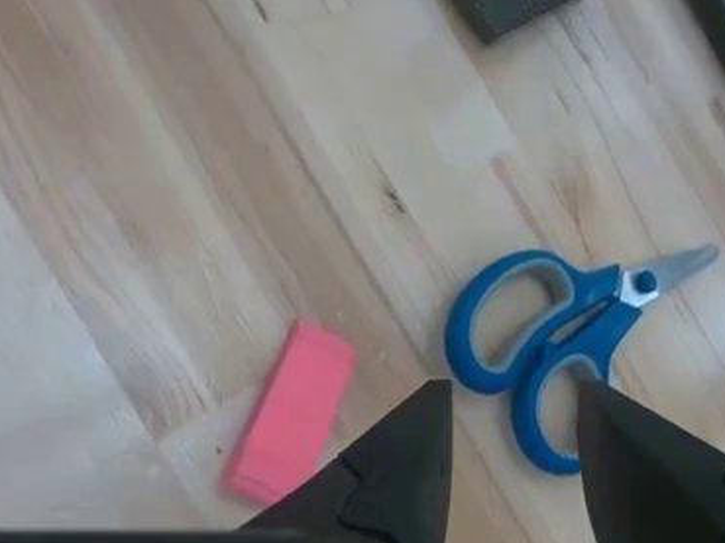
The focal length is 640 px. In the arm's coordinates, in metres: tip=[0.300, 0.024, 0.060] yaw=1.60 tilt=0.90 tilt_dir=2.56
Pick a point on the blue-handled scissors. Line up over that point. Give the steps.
Blue-handled scissors: at (604, 296)
Where the gripper would land: (324, 440)
Offset right in the picture ≈ 0.114 m
Offset up in the picture ≈ 0.063 m
Picture right, in the arm's axes = (cos(yaw), sin(yaw)) = (cos(1.60), sin(1.60)) = (-0.029, 1.000)
Picture up, in the arm's axes = (-sin(yaw), cos(yaw)) = (-1.000, -0.029)
Move = offset right × picture right + offset up × picture up = 0.114 × (-0.029, 1.000) + 0.063 × (-1.000, -0.029) = (-0.066, 0.112) m
Target = tip + move = (0.300, 0.024) + (-0.066, 0.112) = (0.234, 0.136) m
Length of the move = √((-0.066)² + 0.112²) = 0.130 m
Lined up already (within 0.02 m)? 0.130 ≥ 0.02, so no
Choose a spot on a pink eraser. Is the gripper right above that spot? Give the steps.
Pink eraser: at (272, 465)
Where the gripper would land: (324, 440)
Offset right in the picture ≈ -0.013 m
Offset up in the picture ≈ -0.008 m
Picture right, in the arm's axes = (cos(yaw), sin(yaw)) = (cos(1.60), sin(1.60)) = (-0.029, 1.000)
Picture up, in the arm's axes = (-sin(yaw), cos(yaw)) = (-1.000, -0.029)
Move = offset right × picture right + offset up × picture up = -0.013 × (-0.029, 1.000) + (-0.008) × (-1.000, -0.029) = (0.008, -0.013) m
Target = tip + move = (0.300, 0.024) + (0.008, -0.013) = (0.308, 0.011) m
Length of the move = √(0.008² + (-0.013)²) = 0.015 m
Lined up (within 0.02 m)? 0.015 < 0.02, so yes
